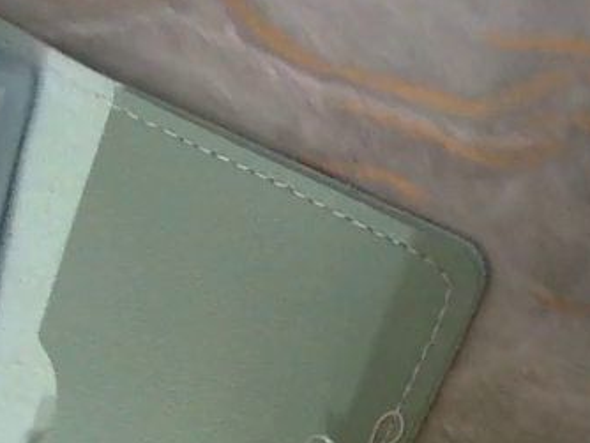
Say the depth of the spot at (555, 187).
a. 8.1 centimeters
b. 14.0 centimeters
a.
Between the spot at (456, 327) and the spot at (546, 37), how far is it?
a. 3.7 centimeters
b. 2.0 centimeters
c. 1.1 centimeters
a.
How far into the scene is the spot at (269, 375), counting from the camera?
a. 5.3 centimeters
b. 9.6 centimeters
b.
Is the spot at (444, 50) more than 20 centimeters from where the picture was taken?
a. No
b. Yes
a.
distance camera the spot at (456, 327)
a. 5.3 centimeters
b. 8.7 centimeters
b.
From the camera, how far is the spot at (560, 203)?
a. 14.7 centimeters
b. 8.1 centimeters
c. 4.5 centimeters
b.
